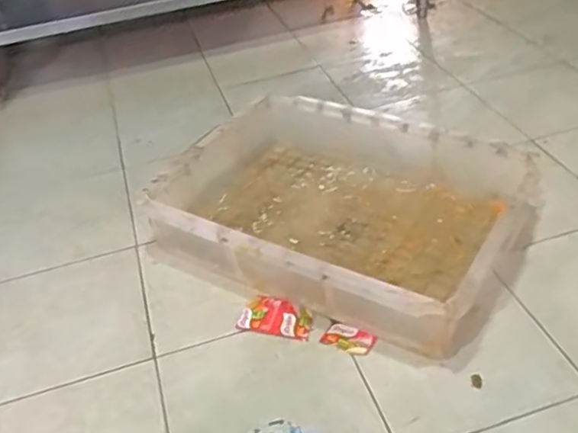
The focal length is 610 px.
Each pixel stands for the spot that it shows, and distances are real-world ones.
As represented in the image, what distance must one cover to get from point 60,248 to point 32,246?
6.6 cm

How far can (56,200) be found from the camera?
140.8 cm

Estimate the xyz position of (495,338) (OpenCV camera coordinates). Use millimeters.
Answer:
(331, 196, 977)

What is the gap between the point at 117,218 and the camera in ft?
4.377

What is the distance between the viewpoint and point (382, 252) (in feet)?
3.778

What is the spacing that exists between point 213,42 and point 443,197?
1.226 metres

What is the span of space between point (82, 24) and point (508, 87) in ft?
4.041

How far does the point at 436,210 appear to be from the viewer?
1.236 metres

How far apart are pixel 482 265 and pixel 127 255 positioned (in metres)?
0.688

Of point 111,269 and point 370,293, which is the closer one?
point 370,293

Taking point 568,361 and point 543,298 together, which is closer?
point 568,361

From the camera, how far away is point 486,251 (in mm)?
951

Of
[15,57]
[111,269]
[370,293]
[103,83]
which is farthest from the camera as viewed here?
[15,57]

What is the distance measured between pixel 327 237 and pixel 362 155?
244 millimetres

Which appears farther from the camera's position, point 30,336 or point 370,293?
point 30,336

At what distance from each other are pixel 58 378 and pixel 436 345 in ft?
2.013

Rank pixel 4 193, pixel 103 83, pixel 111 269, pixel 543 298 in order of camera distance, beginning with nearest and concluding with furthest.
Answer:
pixel 543 298 < pixel 111 269 < pixel 4 193 < pixel 103 83

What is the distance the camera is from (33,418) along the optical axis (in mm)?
946

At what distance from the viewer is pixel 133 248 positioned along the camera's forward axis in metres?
1.238

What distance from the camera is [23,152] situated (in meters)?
1.584

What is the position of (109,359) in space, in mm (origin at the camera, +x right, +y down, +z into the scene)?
(-300, 239, 1019)

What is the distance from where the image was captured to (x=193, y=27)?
2.126m

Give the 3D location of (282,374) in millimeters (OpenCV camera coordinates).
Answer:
(-10, 252, 969)
